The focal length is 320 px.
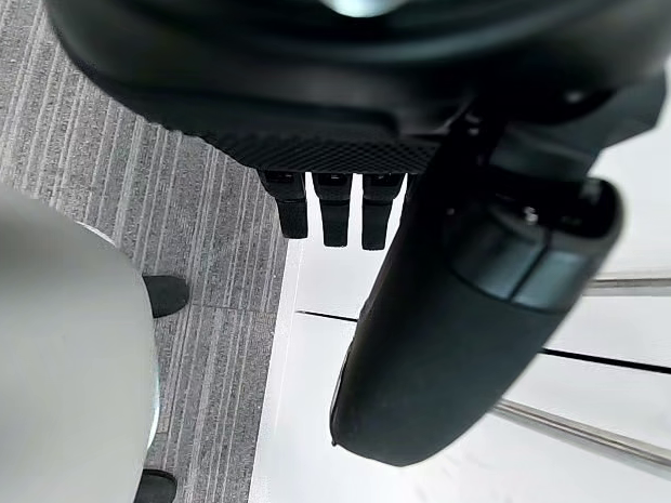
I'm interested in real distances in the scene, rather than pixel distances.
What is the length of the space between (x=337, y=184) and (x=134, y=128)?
0.571 m

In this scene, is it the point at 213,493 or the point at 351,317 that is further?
the point at 213,493

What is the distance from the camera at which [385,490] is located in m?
0.247

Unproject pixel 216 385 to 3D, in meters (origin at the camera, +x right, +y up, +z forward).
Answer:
(-0.207, -0.236, 0.569)

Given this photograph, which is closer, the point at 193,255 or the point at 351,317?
the point at 351,317

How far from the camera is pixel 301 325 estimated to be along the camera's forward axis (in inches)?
19.81

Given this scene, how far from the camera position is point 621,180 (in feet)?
0.467

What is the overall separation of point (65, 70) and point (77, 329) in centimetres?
60.0

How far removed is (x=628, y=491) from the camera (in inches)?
4.54

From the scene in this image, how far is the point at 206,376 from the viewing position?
56.4 centimetres

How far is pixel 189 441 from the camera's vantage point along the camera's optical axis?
543 millimetres

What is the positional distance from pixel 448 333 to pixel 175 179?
2.025 ft

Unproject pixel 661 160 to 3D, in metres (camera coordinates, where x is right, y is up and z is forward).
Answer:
(0.141, 0.039, 0.131)

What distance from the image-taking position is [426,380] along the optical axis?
58 millimetres

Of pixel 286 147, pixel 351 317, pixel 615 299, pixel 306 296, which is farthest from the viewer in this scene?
pixel 306 296

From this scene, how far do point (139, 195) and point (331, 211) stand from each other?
0.513 m

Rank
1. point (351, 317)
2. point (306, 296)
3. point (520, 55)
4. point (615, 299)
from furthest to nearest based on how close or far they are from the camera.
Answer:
point (306, 296) → point (351, 317) → point (615, 299) → point (520, 55)

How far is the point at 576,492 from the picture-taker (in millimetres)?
133

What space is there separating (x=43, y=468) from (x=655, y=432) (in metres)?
0.211

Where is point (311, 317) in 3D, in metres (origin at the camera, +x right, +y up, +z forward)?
(-0.035, -0.098, 0.476)

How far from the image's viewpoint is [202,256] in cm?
58.3

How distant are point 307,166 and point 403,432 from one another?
69 mm

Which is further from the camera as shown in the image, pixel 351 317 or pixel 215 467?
pixel 215 467
